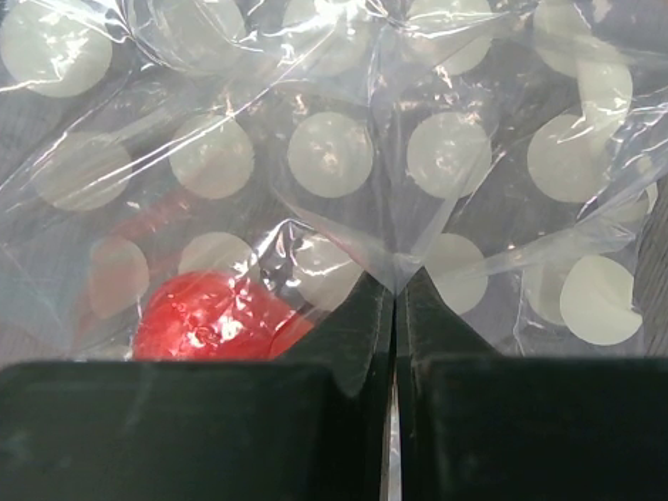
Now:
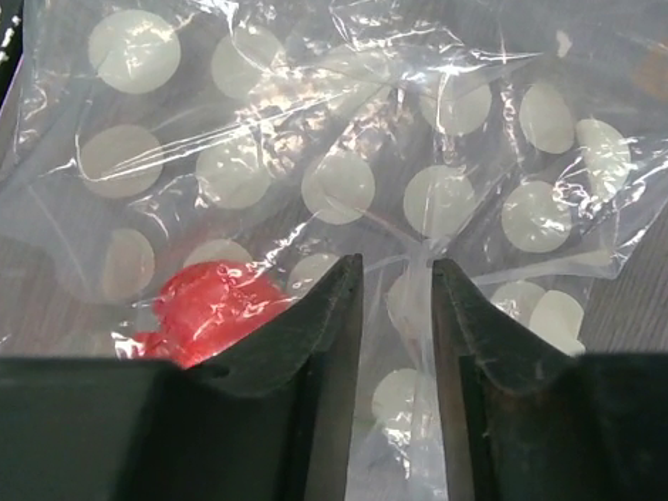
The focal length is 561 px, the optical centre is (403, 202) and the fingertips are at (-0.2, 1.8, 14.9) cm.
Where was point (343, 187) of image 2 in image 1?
[335, 156]
